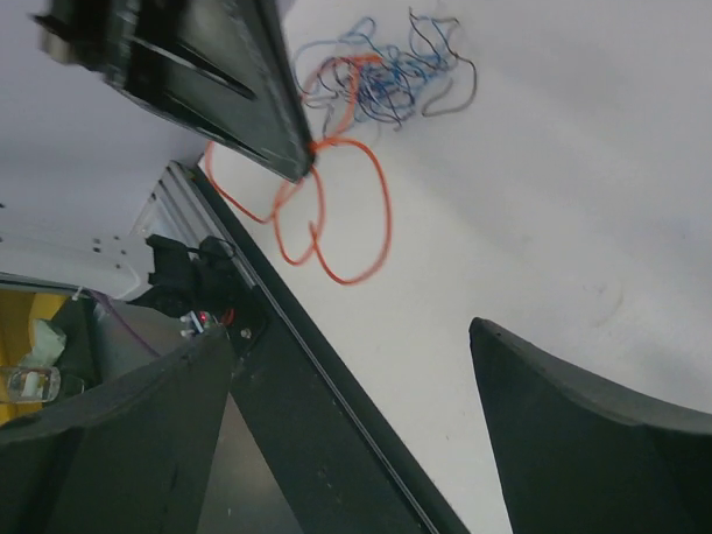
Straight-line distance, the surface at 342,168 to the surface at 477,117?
0.176 metres
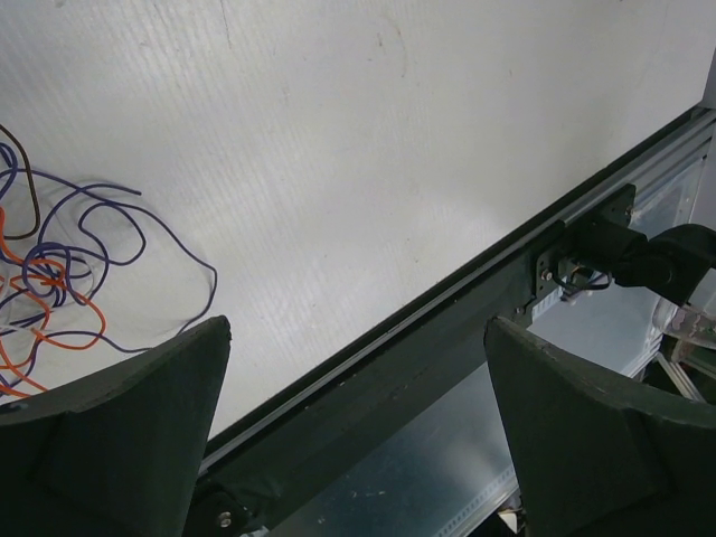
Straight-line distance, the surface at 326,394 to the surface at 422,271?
0.149 metres
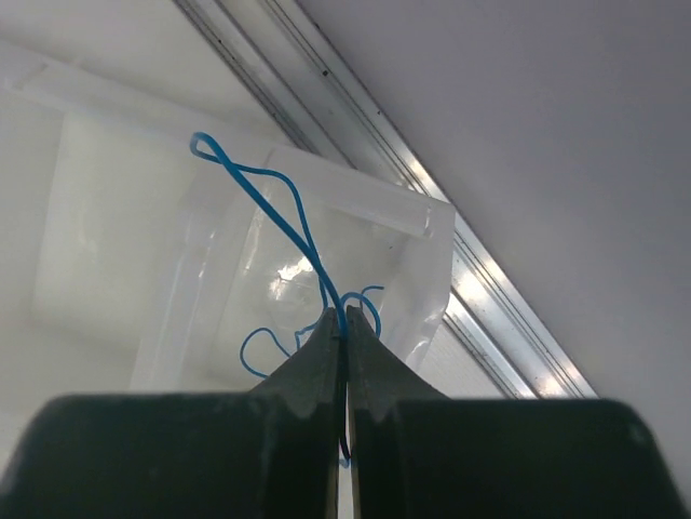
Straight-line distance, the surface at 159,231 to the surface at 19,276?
0.086 metres
